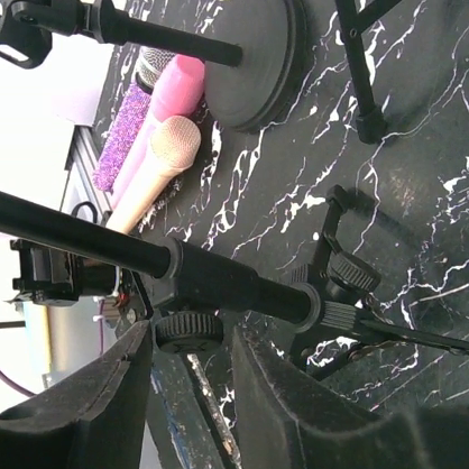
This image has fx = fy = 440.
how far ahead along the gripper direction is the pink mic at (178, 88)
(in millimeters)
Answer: ~313mm
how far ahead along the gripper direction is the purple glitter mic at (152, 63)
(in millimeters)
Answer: ~359mm
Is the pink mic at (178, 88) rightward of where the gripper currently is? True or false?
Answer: false
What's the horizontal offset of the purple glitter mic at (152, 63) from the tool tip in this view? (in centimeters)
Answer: left by 4.3cm
